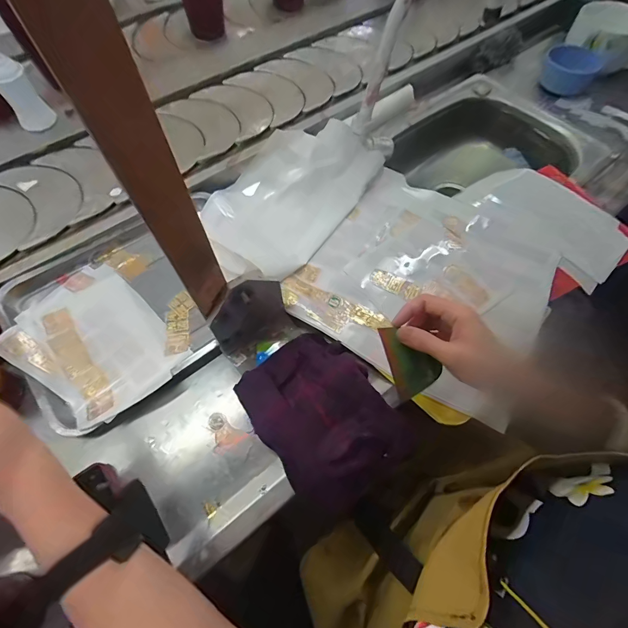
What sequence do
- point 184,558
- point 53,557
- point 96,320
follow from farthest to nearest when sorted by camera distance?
point 96,320
point 184,558
point 53,557

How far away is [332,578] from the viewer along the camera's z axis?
0.439 metres

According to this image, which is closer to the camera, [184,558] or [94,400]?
[184,558]

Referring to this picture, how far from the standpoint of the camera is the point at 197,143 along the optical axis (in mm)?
661

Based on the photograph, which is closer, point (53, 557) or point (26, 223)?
point (53, 557)

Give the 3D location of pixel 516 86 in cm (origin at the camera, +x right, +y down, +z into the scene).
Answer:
(47.0, -52.6, 80.9)

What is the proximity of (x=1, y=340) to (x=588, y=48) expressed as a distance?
1306mm

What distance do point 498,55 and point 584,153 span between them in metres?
0.334

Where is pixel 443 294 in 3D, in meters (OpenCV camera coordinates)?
(0.191, -0.029, 0.516)

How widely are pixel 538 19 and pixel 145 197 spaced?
4.361ft

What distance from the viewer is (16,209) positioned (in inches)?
22.05

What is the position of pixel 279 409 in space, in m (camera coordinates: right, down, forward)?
(-0.041, 0.114, 0.416)

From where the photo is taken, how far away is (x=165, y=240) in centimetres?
28.7

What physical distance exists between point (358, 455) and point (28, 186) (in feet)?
2.191

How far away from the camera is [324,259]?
0.534 m

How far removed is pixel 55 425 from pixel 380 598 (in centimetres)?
44.6

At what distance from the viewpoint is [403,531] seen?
1.414 feet

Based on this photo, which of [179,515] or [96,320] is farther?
[96,320]

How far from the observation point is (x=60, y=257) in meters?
0.529

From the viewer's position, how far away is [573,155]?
0.775 metres

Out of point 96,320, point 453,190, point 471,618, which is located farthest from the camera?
point 453,190

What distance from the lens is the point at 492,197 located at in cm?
63.5

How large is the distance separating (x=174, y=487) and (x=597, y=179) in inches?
34.71
